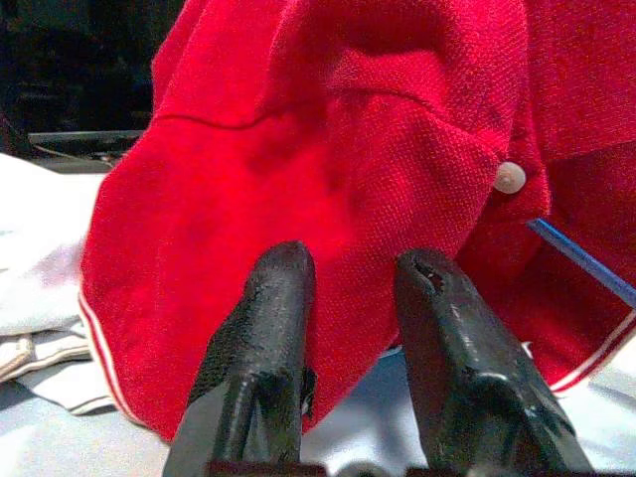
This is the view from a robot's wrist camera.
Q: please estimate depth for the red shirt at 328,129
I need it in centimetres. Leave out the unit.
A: 13.3
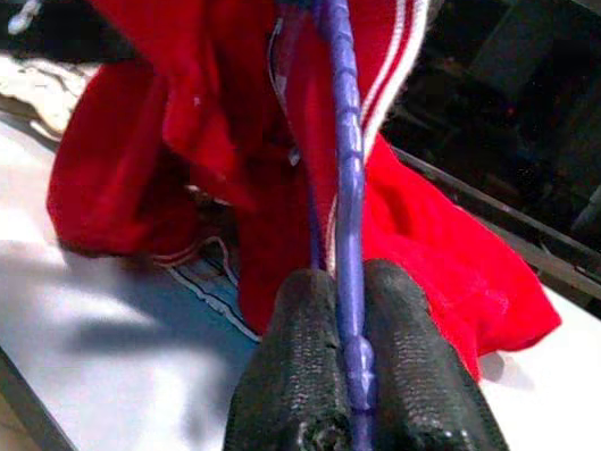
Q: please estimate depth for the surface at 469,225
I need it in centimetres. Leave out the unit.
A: 31.7
